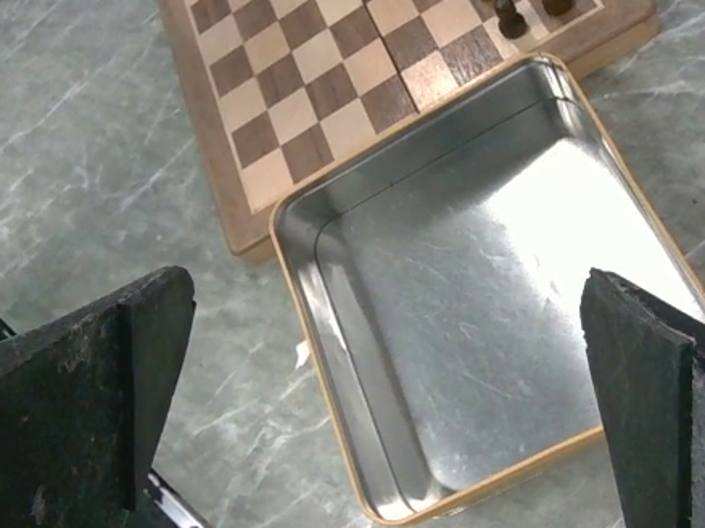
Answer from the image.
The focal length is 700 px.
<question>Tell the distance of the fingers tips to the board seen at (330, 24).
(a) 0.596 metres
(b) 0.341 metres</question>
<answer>b</answer>
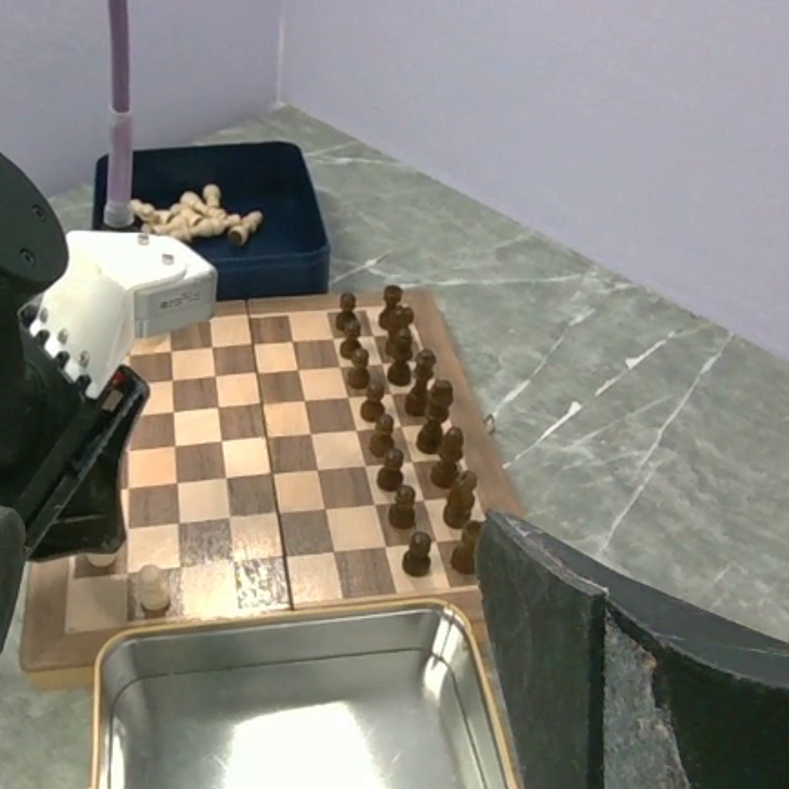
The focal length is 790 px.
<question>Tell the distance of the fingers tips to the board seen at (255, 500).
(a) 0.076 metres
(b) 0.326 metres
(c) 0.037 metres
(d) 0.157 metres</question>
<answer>b</answer>
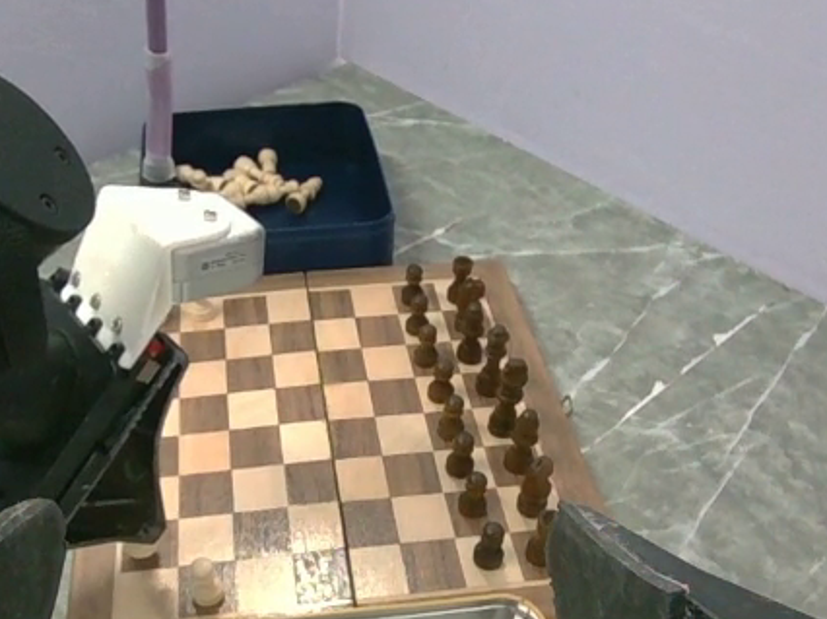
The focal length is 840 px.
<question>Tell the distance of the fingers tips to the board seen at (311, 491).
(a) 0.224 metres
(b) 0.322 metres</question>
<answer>b</answer>
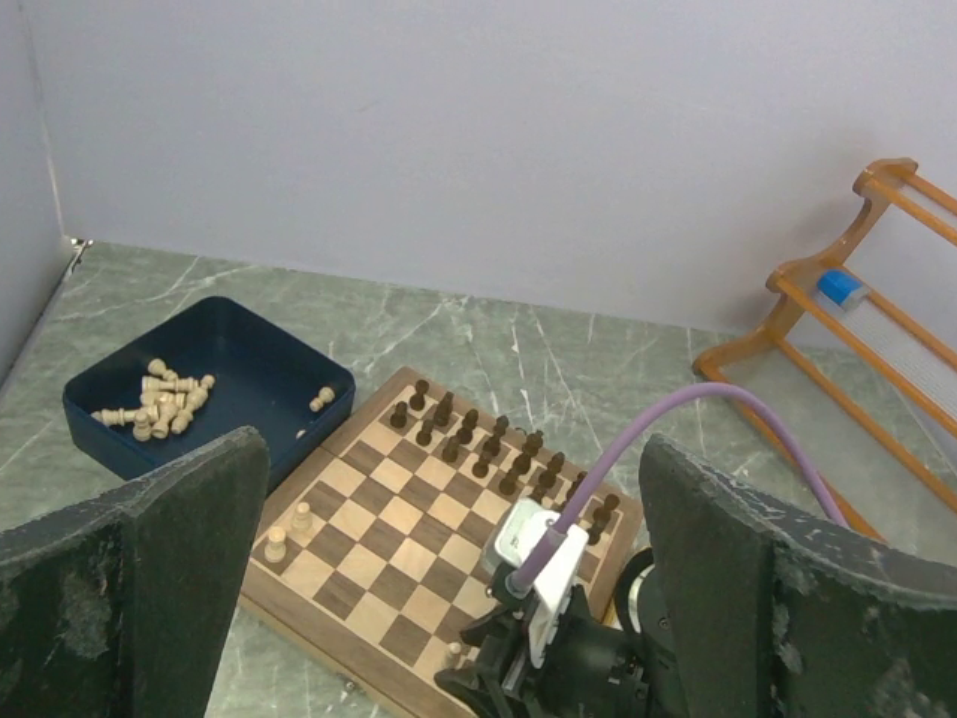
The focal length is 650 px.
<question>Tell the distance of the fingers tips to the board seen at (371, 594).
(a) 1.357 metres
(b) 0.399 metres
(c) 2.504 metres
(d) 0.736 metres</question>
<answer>b</answer>
